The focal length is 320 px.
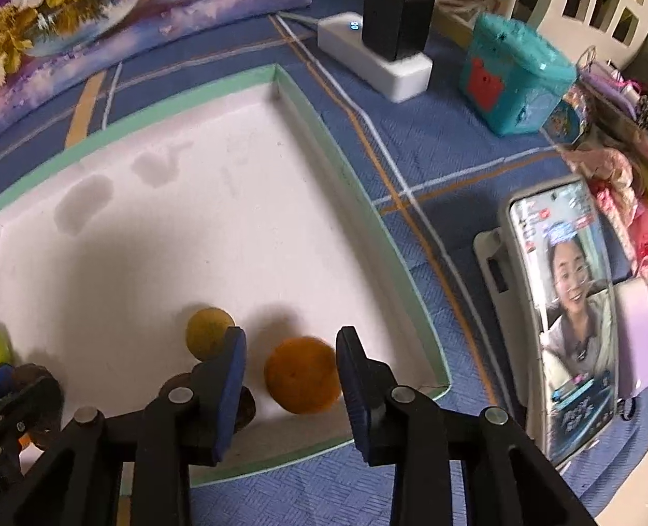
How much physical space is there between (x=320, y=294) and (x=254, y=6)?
0.35 metres

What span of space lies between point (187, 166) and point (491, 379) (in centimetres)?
23.2

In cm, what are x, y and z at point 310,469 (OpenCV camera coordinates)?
(-0.4, 10.3, 13.4)

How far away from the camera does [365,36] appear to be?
0.21 metres

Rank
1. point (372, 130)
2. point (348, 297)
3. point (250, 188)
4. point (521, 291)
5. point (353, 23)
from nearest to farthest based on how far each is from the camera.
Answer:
point (521, 291) → point (348, 297) → point (250, 188) → point (372, 130) → point (353, 23)

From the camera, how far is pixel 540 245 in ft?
0.42

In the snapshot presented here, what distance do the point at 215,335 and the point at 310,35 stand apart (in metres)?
0.31

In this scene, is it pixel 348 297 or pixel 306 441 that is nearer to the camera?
pixel 306 441

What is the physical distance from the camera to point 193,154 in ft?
0.65

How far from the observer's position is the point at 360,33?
230 millimetres

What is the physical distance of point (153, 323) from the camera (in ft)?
0.51

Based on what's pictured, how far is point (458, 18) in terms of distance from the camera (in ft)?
1.01

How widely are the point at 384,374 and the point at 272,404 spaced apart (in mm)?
78

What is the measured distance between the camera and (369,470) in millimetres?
135

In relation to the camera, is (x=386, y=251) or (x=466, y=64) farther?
(x=466, y=64)

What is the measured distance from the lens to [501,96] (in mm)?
198

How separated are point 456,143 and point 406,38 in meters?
0.09

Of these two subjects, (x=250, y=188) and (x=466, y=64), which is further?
(x=466, y=64)

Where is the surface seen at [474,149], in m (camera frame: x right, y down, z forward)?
(0.117, -0.084, 0.213)

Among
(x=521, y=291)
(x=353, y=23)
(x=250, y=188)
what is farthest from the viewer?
(x=353, y=23)

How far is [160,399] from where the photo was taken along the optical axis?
0.226 ft

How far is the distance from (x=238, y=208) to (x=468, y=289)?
145 mm

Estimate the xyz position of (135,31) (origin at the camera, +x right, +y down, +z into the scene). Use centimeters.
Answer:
(-20.8, -26.9, 24.5)
